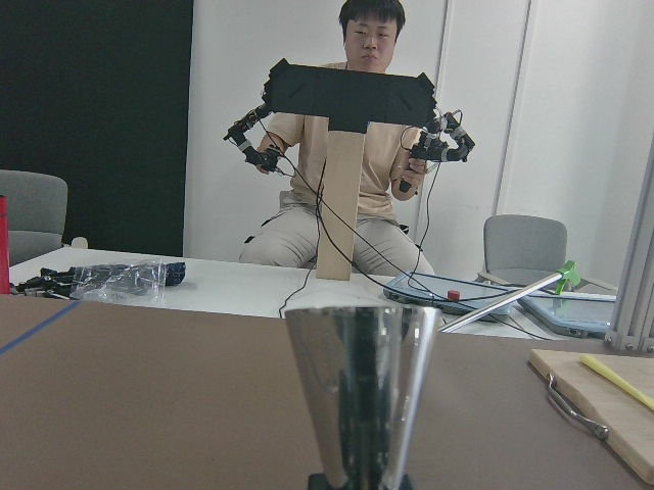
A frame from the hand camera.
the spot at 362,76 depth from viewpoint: 1.18 m
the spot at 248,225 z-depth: 2.53 m
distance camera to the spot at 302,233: 1.55 m
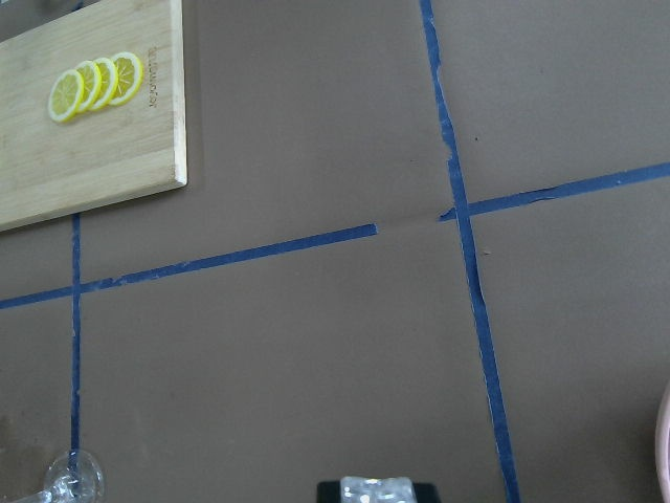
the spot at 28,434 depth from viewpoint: 0.49 m
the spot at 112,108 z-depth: 0.51 m
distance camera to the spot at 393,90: 0.43 m
